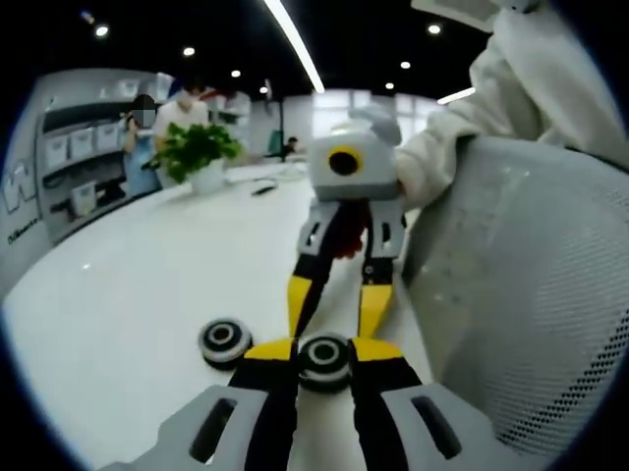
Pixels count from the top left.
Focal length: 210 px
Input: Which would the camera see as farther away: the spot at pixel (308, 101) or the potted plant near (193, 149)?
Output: spot at pixel (308, 101)
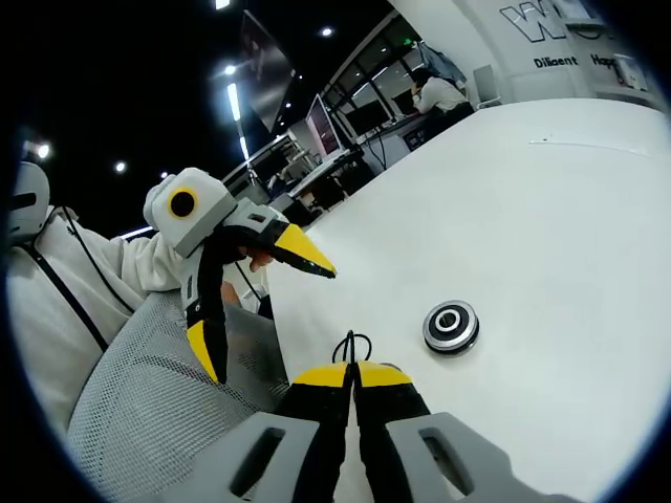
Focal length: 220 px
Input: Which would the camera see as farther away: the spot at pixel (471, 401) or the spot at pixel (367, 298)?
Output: spot at pixel (367, 298)
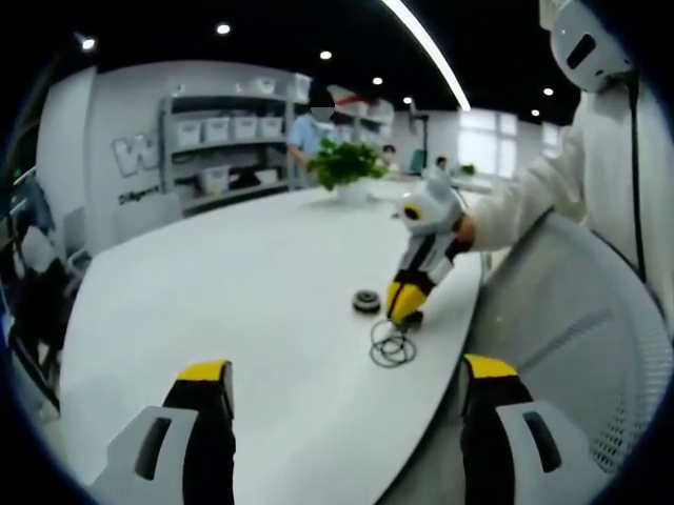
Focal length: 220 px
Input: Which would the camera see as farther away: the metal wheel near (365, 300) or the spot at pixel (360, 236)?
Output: spot at pixel (360, 236)
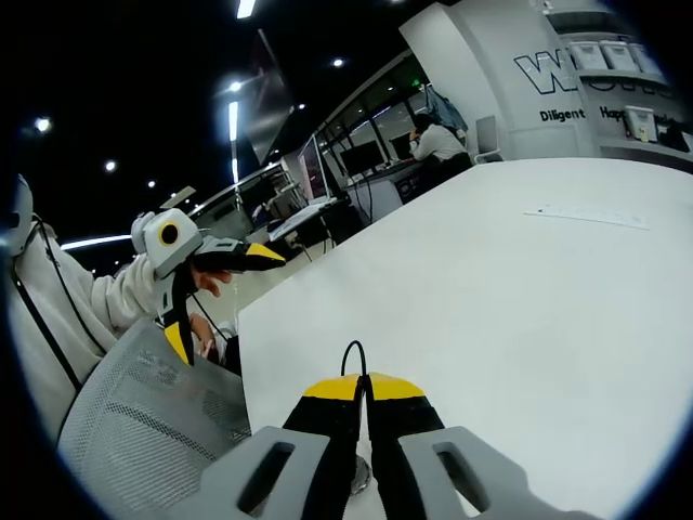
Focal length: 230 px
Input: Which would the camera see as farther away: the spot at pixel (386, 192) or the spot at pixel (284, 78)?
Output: spot at pixel (386, 192)
